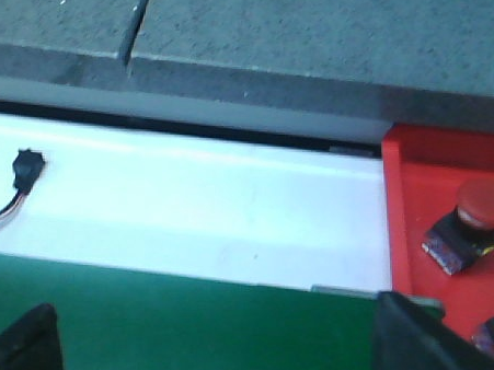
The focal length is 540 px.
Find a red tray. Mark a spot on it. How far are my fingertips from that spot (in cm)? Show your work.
Where the fingertips would meet: at (225, 340), depth ≈ 11.7 cm
Red tray: at (427, 161), depth ≈ 46.4 cm
Forward = object depth - fingertip depth = 46.4 - 11.7 = 34.7 cm
Right of the fingertips ≈ 18.2 cm
Down from the fingertips ≈ -5.8 cm
Total distance = sqrt(forward^2 + right^2 + down^2) = sqrt(34.7^2 + 18.2^2 + (-5.8)^2) = 39.6 cm
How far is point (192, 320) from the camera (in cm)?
31.1
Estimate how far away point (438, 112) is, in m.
0.41
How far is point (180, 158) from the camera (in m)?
0.47
